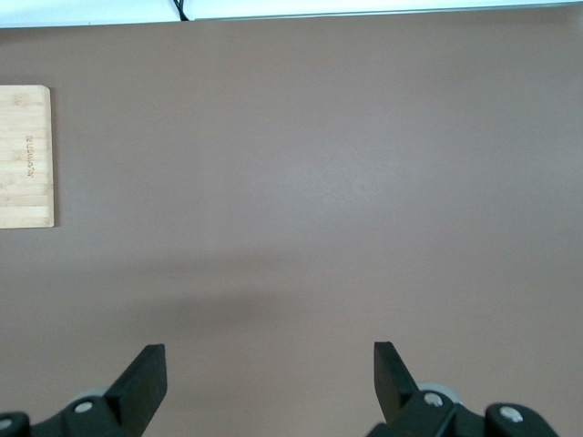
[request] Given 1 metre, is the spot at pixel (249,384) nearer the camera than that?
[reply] yes
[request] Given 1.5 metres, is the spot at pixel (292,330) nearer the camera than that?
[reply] yes
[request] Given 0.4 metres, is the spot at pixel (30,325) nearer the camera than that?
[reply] no
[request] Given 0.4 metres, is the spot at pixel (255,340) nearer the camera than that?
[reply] no
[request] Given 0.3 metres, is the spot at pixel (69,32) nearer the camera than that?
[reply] no
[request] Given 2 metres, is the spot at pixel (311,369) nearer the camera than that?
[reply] yes
